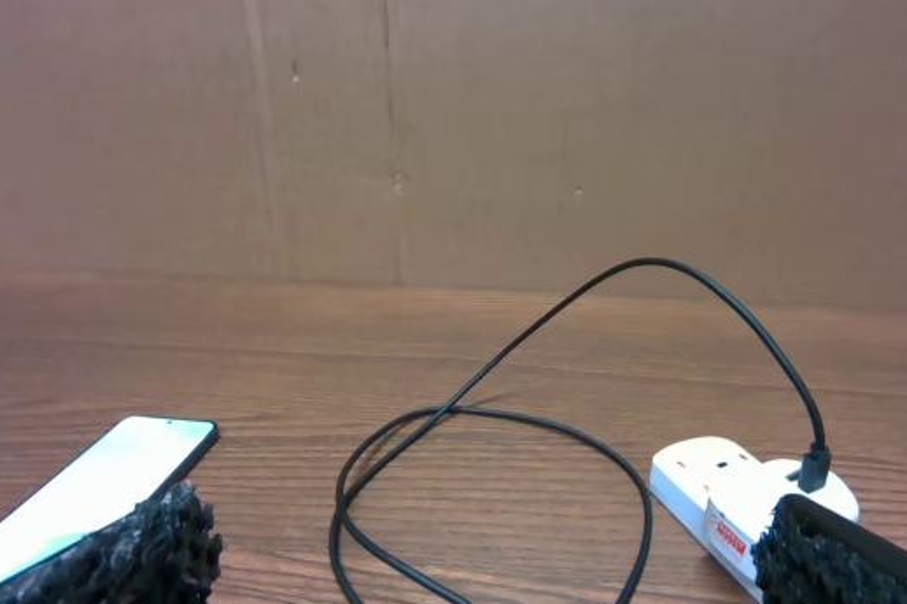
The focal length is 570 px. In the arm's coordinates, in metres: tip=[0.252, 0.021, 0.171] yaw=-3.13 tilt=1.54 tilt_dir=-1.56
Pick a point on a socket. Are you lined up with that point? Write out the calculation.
Socket: at (731, 499)
Going straight down, the gripper lands: below the image
Gap right in the image ≈ 0.118 m
Gap up in the image ≈ 0.143 m
Image right, in the arm's axes = (cos(yaw), sin(yaw)) = (cos(-3.13), sin(-3.13)) = (-1.000, -0.012)
Image up, in the arm's axes = (-sin(yaw), cos(yaw)) = (0.012, -1.000)
Move = gap right × image right + gap up × image up = 0.118 × (-1.000, -0.012) + 0.143 × (0.012, -1.000) = (-0.116, -0.144) m
New position = tip + move = (0.252, 0.021) + (-0.116, -0.144) = (0.136, -0.123) m
Length of the move = √((-0.116)² + (-0.144)²) = 0.185 m
Lined up (within 0.02 m)? 0.185 ≥ 0.02, so no
